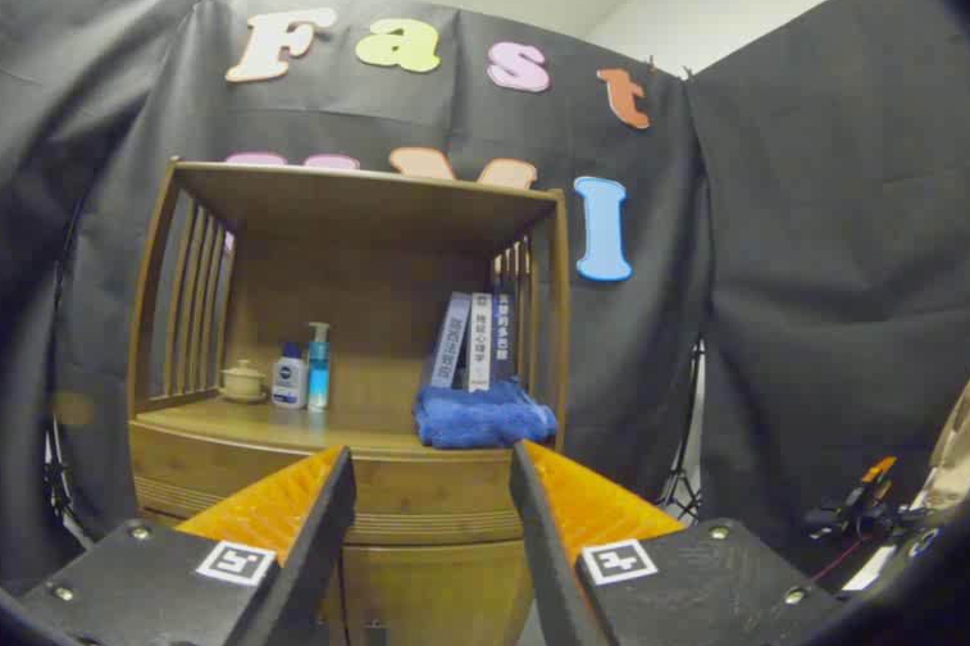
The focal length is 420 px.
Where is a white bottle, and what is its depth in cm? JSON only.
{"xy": [292, 368], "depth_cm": 70.8}
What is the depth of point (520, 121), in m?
1.031
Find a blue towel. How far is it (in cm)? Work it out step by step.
Position in the image: (468, 419)
Edge pixels: (417, 420), (550, 410)
Apparent span = √((550 − 417)² + (420 − 410)²) = 133 px
True span ≈ 16.7 cm
Distance = focal length × true span ÷ apparent span = 420 × 16.7 ÷ 133 = 52.7 cm
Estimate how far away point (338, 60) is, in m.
0.962
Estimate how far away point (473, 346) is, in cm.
69.2
